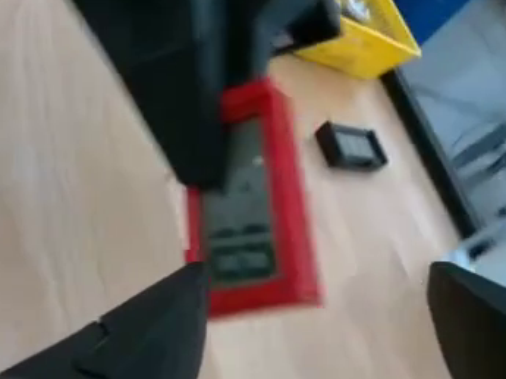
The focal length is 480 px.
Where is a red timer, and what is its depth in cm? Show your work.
Position in the image: (248, 224)
Edges: (187, 208), (302, 190)
Size in the image = sqrt((302 - 187)^2 + (208 - 190)^2) = 116 px
True size ≈ 3.2 cm
Depth = focal length * true size / size in the image = 480 * 3.2 / 116 = 13.2 cm
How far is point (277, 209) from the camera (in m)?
0.119
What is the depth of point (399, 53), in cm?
46.5
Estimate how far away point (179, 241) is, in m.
0.250
